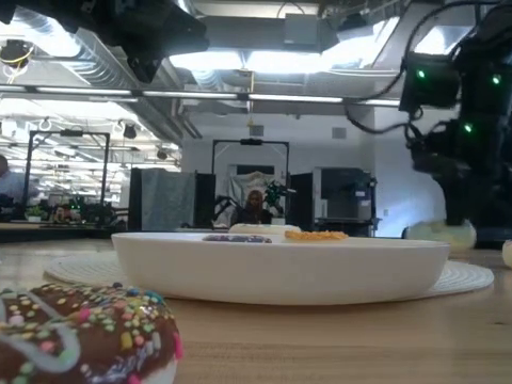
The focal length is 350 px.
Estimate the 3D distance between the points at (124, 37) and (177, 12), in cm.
7.3
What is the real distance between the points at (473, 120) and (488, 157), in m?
0.05
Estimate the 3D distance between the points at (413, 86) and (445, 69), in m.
0.04
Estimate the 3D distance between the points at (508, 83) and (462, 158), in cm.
10.9
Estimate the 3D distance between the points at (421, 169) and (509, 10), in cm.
20.9
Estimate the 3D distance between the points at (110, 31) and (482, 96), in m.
0.42
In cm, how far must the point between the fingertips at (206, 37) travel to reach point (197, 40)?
1.3
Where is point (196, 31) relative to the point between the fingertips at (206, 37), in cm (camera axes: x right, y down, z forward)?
-0.6, 0.0, -1.4
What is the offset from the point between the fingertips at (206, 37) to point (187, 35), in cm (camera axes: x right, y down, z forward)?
-1.5, 0.3, -1.2
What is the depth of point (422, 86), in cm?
43.2
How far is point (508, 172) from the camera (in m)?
0.47
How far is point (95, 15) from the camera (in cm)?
31.5
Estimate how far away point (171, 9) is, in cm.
31.6
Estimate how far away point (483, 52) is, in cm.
43.3
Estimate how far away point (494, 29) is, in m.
0.40
